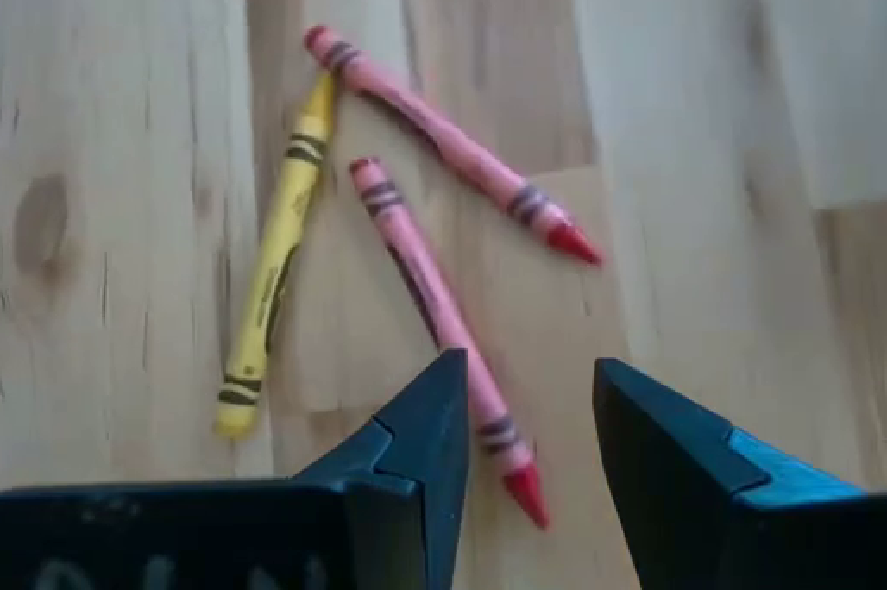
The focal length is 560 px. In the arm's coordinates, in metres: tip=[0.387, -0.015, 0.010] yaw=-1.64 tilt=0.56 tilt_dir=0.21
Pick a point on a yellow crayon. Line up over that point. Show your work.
Yellow crayon: pixel (275, 282)
Where the gripper would land: (554, 377)
Offset right in the image ≈ -0.066 m
Offset up in the image ≈ 0.023 m
Image right, in the arm's axes = (cos(yaw), sin(yaw)) = (cos(-1.64), sin(-1.64)) = (-0.069, -0.998)
Image up, in the arm's axes = (-sin(yaw), cos(yaw)) = (0.998, -0.069)
Move = offset right * image right + offset up * image up = -0.066 * (-0.069, -0.998) + 0.023 * (0.998, -0.069) = (0.028, 0.064) m
Target = tip + move = (0.387, -0.015) + (0.028, 0.064) = (0.415, 0.049) m
Distance to move = sqrt(0.028^2 + 0.064^2) = 0.070 m
Lined up before moving (within 0.02 m)? 0.070 >= 0.02, so no
